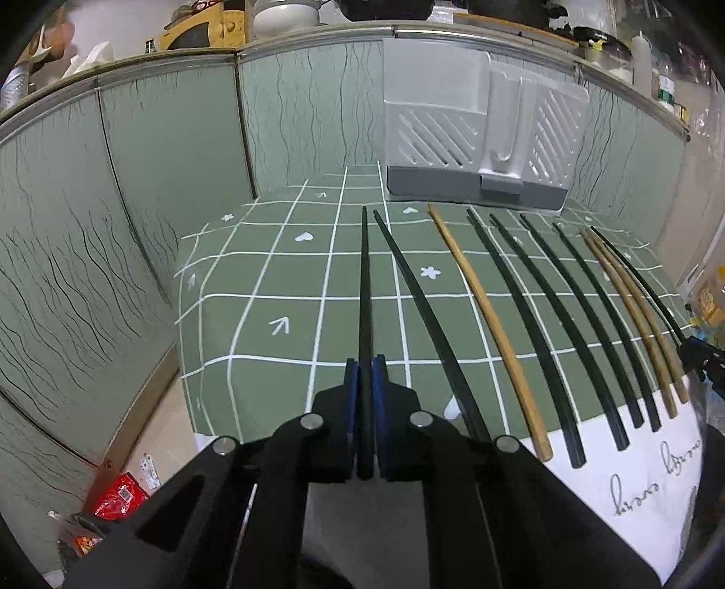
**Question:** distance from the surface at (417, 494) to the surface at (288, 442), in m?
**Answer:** approx. 0.063 meters

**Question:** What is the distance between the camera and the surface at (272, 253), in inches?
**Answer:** approx. 8.5 inches

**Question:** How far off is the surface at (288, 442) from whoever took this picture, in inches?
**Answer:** approx. 2.7 inches

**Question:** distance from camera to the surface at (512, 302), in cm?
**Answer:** approx. 17.4 centimeters

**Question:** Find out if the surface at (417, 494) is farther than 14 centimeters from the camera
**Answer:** nope

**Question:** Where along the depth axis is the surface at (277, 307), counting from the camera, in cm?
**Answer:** approx. 17.2 centimeters

